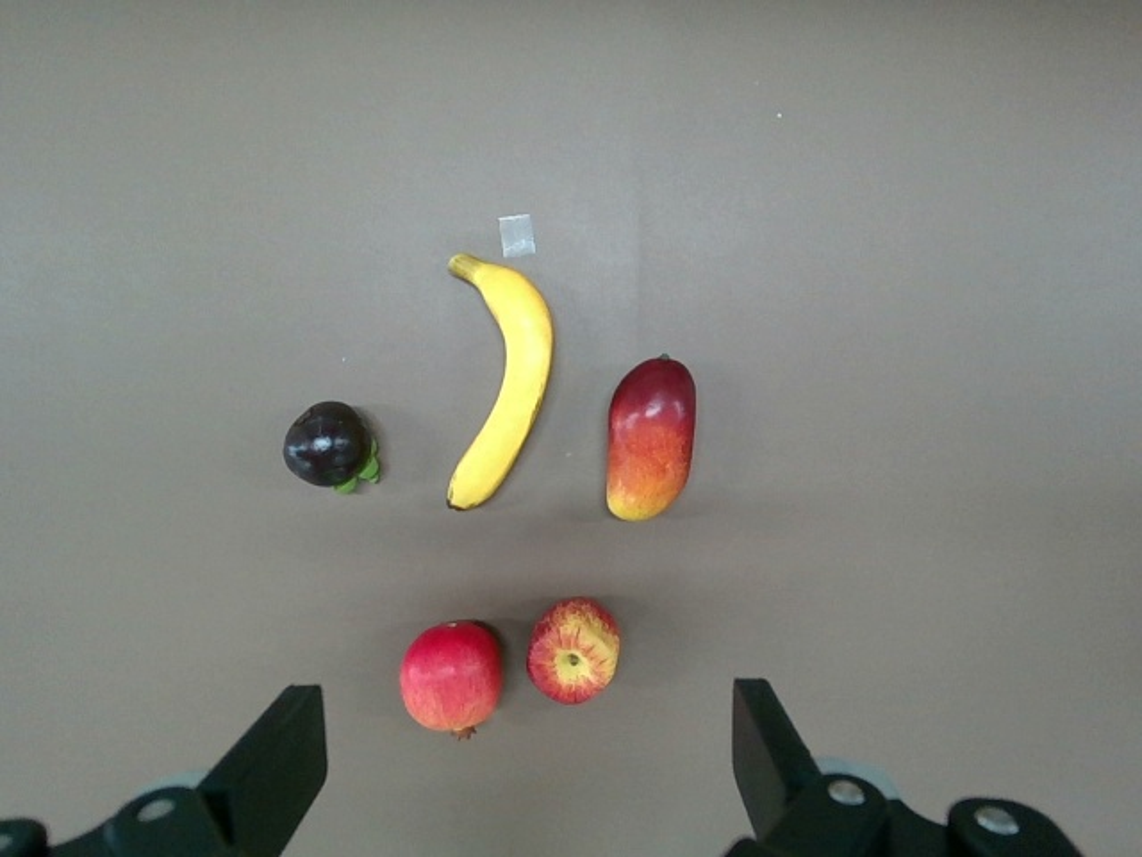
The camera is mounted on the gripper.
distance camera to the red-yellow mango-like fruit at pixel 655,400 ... 481 mm.
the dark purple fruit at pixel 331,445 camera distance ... 487 mm.
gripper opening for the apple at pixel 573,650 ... 65 mm.
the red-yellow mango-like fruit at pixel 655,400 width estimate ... 59 mm.
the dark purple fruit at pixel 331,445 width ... 60 mm.
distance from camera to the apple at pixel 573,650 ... 497 mm.
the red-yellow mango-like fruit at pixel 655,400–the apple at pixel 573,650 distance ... 188 mm.
